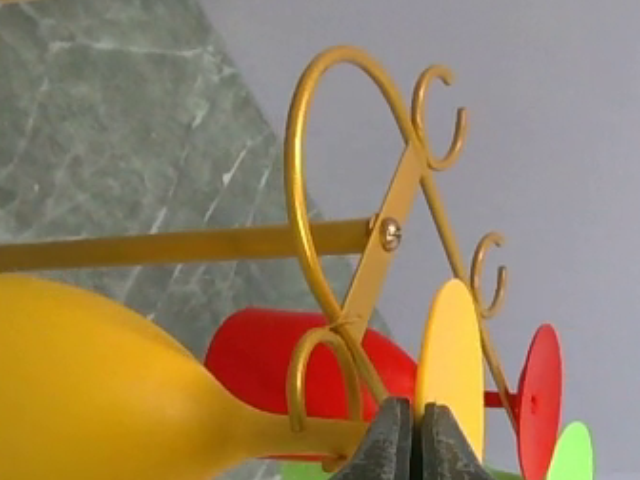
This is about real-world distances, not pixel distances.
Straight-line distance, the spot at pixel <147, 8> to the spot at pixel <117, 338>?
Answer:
483 millimeters
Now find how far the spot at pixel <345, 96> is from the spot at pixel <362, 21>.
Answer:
82 millimeters
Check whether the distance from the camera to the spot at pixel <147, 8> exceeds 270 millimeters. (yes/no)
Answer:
Yes
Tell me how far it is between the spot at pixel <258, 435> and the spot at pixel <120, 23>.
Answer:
481 millimeters
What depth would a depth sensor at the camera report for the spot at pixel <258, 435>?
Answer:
190 millimeters
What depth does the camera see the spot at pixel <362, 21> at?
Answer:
640 millimeters
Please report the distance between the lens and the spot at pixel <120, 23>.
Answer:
603 millimeters
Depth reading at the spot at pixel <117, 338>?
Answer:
198 millimeters
